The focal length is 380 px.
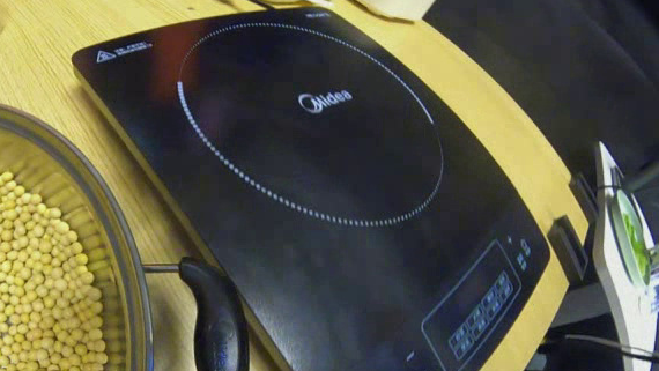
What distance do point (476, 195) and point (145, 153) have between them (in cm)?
21.0

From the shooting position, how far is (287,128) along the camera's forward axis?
0.201 metres

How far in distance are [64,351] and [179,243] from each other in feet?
0.288

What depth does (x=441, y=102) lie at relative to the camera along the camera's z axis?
0.292 meters

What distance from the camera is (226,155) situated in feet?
0.572

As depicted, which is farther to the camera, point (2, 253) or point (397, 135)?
point (397, 135)

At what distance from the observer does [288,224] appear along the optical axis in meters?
0.169

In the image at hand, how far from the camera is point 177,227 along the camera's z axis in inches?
7.23

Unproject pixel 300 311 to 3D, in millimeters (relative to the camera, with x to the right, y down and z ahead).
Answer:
(-11, 60, 149)

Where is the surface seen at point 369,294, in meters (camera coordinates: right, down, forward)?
(0.021, 0.056, 0.169)

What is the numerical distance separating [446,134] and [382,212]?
111mm

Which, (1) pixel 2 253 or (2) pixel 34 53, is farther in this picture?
(2) pixel 34 53

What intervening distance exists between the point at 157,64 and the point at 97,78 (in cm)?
3.6

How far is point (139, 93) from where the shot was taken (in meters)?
0.175

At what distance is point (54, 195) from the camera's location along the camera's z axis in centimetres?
14.2

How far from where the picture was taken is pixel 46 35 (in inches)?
9.32

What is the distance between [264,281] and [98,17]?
315mm

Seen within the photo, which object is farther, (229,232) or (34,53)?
(34,53)

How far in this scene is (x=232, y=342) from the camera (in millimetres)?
107

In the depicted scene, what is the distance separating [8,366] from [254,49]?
0.256 m

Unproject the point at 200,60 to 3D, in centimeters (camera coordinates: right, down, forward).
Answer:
(-6.9, -8.9, 20.6)
